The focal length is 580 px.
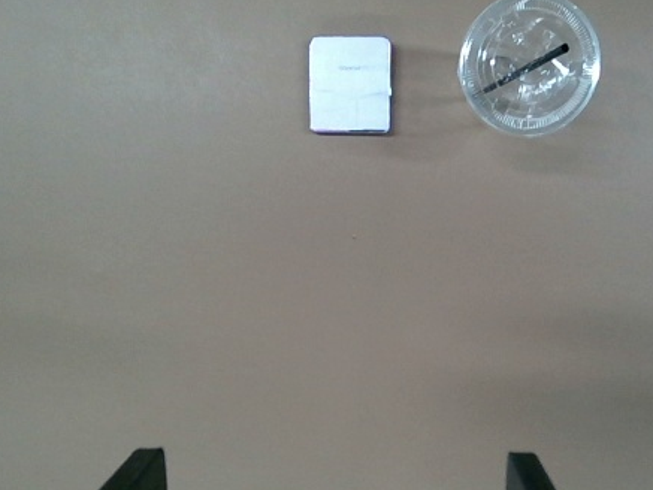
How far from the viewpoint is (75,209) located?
60.6 centimetres

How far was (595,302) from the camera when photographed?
55.2cm

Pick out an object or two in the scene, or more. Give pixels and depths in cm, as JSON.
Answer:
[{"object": "phone", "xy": [350, 85], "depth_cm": 53.8}]

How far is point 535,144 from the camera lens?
53.8 cm

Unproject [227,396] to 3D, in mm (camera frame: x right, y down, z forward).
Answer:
(-103, 160, 616)

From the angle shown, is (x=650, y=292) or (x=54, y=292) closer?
(x=650, y=292)

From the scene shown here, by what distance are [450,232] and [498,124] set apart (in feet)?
0.562

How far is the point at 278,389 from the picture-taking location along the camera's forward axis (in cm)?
60.8

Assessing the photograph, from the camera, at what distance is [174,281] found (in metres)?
0.604

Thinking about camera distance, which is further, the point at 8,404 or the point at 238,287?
the point at 8,404

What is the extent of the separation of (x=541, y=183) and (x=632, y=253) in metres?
0.115

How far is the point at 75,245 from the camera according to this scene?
0.611 meters

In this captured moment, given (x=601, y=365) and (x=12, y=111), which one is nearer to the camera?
(x=601, y=365)

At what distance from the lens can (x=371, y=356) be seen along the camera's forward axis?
590mm

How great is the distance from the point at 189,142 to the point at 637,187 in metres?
0.437

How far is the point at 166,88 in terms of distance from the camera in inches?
22.67

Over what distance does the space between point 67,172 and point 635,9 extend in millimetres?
567

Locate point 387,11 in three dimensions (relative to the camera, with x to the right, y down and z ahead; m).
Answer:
(0.058, -0.218, 0.539)
